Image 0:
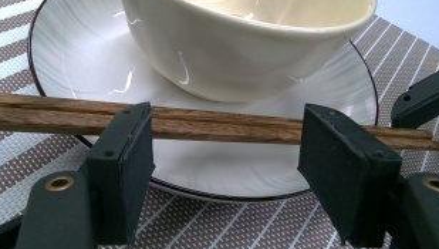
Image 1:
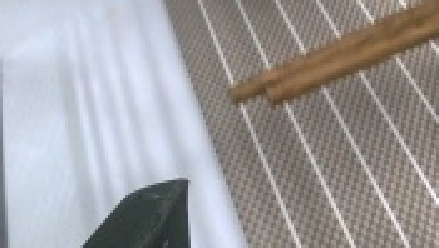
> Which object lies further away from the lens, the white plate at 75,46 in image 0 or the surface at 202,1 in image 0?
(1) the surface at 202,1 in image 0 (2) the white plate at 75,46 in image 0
(1) the surface at 202,1 in image 0
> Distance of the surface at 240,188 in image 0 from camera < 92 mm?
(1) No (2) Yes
(1) No
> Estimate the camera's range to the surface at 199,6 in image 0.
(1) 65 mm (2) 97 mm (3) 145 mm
(2) 97 mm
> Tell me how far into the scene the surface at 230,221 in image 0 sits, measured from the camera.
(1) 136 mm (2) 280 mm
(1) 136 mm
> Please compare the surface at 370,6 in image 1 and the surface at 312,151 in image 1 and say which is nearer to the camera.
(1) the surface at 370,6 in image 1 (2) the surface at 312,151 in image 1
(2) the surface at 312,151 in image 1
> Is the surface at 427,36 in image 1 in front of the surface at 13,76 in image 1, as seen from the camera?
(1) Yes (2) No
(1) Yes
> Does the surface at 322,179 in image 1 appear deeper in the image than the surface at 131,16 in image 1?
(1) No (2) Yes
(1) No
